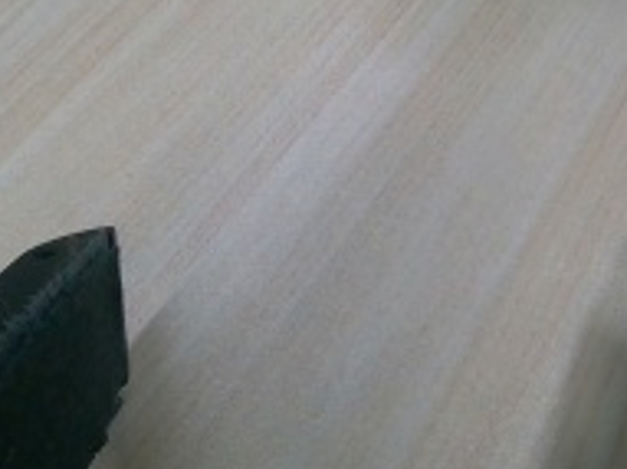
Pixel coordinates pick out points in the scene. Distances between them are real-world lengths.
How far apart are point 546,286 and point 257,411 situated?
0.05 metres

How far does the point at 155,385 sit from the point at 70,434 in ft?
0.10

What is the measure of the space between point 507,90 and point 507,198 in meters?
0.02

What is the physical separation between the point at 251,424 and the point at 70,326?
0.114 feet

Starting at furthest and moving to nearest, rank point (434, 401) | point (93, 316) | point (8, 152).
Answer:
point (8, 152) → point (434, 401) → point (93, 316)

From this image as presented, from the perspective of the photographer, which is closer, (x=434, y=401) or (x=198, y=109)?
(x=434, y=401)

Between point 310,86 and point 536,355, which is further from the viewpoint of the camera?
point 310,86

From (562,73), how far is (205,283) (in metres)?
0.07

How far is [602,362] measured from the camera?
10.3 cm

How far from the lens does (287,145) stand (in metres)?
0.12

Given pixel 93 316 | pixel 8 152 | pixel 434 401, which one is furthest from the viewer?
pixel 8 152

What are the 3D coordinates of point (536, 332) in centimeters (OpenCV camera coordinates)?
(3.4, 1.5, 10.6)

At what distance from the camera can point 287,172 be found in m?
0.12

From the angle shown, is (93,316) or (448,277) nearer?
(93,316)

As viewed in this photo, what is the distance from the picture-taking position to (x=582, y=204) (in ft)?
0.38

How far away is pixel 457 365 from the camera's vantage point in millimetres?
104

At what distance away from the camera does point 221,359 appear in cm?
10.6

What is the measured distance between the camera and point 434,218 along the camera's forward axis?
0.378ft

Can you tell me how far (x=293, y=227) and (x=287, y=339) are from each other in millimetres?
19

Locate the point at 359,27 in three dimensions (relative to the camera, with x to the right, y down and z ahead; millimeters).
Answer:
(9, -39, 135)

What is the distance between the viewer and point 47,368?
7.1cm

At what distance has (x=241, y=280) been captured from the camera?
0.11 m

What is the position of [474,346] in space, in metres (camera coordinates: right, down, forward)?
(0.024, 0.017, 0.105)
